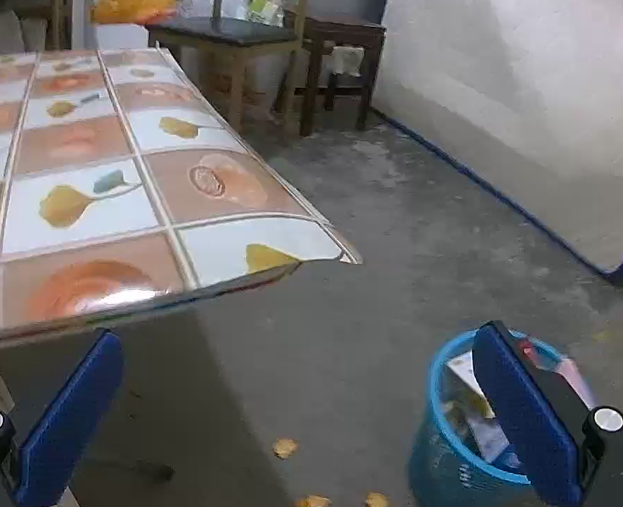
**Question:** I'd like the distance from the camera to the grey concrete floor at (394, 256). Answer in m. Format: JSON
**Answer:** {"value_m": 1.062}

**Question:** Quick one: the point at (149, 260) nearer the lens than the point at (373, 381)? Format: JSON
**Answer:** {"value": true}

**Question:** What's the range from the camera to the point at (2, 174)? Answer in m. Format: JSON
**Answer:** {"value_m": 0.247}

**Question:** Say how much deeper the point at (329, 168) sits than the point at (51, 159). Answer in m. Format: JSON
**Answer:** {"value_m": 1.139}

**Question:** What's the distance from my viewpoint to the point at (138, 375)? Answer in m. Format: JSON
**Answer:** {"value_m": 0.676}

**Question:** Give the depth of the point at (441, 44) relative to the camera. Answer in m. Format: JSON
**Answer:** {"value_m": 1.504}

